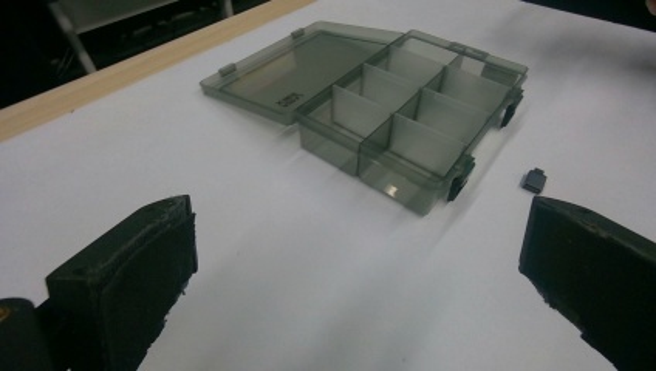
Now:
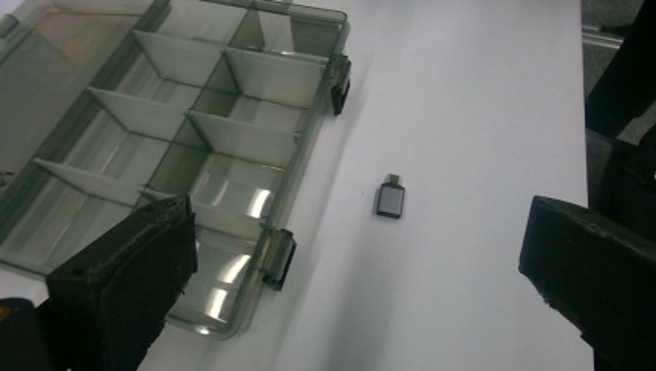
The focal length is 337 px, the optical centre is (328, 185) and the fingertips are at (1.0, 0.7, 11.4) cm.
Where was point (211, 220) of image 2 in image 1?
[418, 146]
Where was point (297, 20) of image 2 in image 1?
[489, 67]
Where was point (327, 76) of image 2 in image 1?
[508, 97]
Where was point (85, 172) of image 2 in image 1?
[359, 97]
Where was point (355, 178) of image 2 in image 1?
[508, 165]
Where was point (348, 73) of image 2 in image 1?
[520, 101]
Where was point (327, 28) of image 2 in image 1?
[508, 75]
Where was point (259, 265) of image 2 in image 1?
[458, 165]
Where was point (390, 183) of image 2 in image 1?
[536, 171]
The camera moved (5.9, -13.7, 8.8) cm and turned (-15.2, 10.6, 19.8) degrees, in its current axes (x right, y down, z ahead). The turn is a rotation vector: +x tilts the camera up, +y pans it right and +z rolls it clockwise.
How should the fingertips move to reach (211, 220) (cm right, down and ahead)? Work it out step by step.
Match in image 1: (418, 146)
Lens distortion: small
Corrected for the turn = (418, 146) rotated by (15.2, -10.6, -19.8) degrees = (324, 35)
Parallax in y = 35 - 220 = -185 px
Pixels from centre = 35 - 185 = -150 px
Depth = (focal length × move down - pixels from centre × move ahead) / parallax = (337 × (-13.7) - (-150) × 8.8) / (-185) = (-4616.9 - (-1320)) / (-185) = -3296.9 / (-185) = 17.8 cm
Right of the camera = (x - centre x) × depth / focal length = (211 - 328) × 17.8 / 337 = -6.2 cm
Down from the camera = (y - centre y) × depth / focal length = (220 - 185) × 17.8 / 337 = 1.8 cm
Offset = (right, down, depth) - fingertips = (-6.2, 1.8, 17.8) - (1.0, 0.7, 11.4) = (-7.2, 1.1, 6.4) cm
Between the fingers? no
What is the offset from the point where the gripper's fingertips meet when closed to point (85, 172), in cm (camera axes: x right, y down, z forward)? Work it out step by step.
Match in image 1: (359, 97)
Lens distortion: small
Corrected for the turn = (359, 97) rotated by (15.2, -10.6, -19.8) degrees = (245, -3)
Parallax in y = -3 - 172 = -175 px
Pixels from centre = -3 - 185 = -188 px
Depth = (focal length × move down - pixels from centre × move ahead) / parallax = (337 × (-13.7) - (-188) × 8.8) / (-175) = (-4616.9 - (-1654.4)) / (-175) = -2962.5 / (-175) = 16.9 cm
Right of the camera = (x - centre x) × depth / focal length = (85 - 328) × 16.9 / 337 = -12.2 cm
Down from the camera = (y - centre y) × depth / focal length = (172 - 185) × 16.9 / 337 = -0.7 cm
Offset = (right, down, depth) - fingertips = (-12.2, -0.7, 16.9) - (1.0, 0.7, 11.4) = (-13.2, -1.4, 5.5) cm
Between the fingers? no
